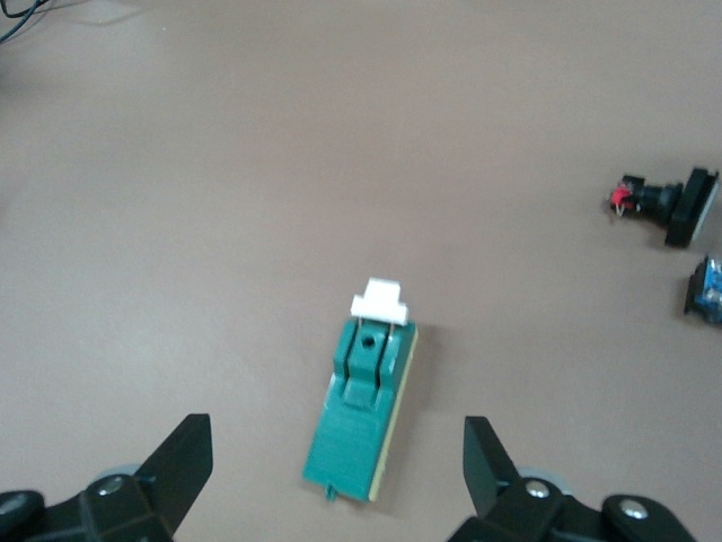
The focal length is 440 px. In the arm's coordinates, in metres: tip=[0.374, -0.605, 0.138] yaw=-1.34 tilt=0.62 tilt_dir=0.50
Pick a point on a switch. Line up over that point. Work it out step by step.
Switch: at (363, 402)
Where the gripper would land: (392, 474)
Error right in the picture ≈ -0.012 m
Error up in the picture ≈ 0.041 m
Picture right, in the arm's axes = (cos(yaw), sin(yaw)) = (cos(-1.34), sin(-1.34)) = (0.229, -0.973)
Picture up, in the arm's axes = (-sin(yaw), cos(yaw)) = (0.973, 0.229)
Move = error right × picture right + error up × picture up = -0.012 × (0.229, -0.973) + 0.041 × (0.973, 0.229) = (0.037, 0.021) m
New position = tip + move = (0.374, -0.605) + (0.037, 0.021) = (0.411, -0.584) m
Length of the move = √(0.037² + 0.021²) = 0.043 m
Lined up already (within 0.02 m)? 0.043 ≥ 0.02, so no
